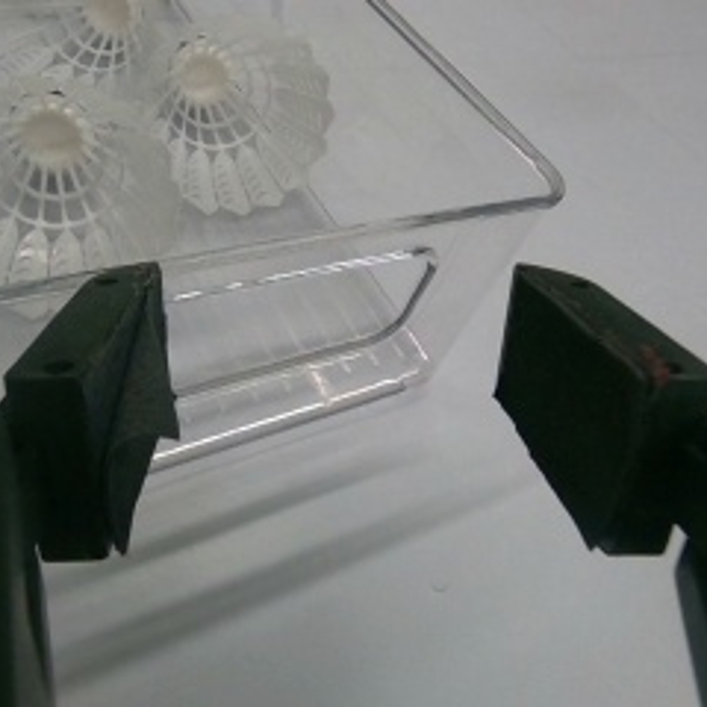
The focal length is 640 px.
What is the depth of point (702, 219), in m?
0.313
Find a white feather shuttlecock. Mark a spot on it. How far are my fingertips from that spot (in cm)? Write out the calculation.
Where the fingertips would meet: pixel (332, 326), depth ≈ 10.8 cm
White feather shuttlecock: pixel (240, 81), depth ≈ 23.4 cm
Forward = object depth - fingertip depth = 23.4 - 10.8 = 12.6 cm
Right of the fingertips ≈ -2.8 cm
Down from the fingertips ≈ -9.6 cm
Straight-line distance = √(forward² + right² + down²) = √(12.6² + (-2.8)² + (-9.6)²) = 16.1 cm
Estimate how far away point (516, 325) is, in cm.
10.7
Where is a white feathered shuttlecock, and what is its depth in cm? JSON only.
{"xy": [72, 39], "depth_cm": 25.0}
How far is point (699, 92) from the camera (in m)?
0.412
